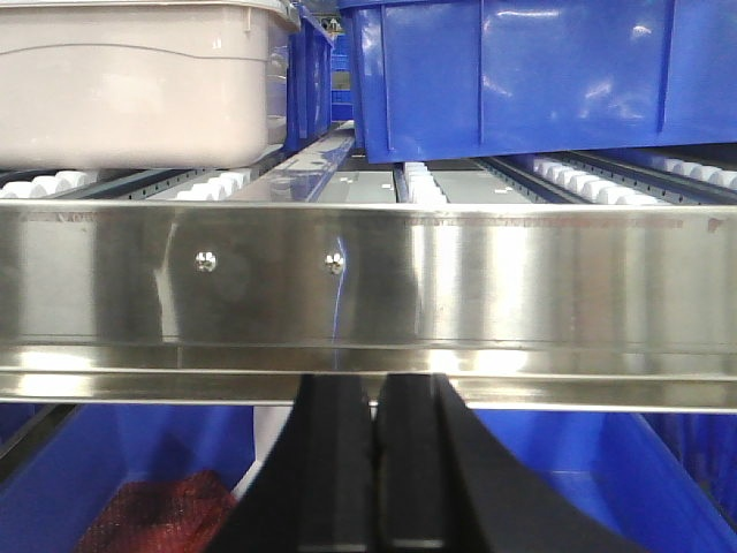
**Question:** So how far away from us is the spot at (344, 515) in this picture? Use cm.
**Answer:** 7.4 cm or so.

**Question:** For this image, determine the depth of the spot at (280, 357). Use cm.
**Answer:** Its depth is about 27.0 cm.

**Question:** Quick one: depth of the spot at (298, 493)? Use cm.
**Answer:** It's about 7.9 cm away.

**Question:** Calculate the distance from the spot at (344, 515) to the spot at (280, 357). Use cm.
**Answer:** Around 20.1 cm.

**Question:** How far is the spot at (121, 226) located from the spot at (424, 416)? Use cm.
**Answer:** It's about 19.5 cm.

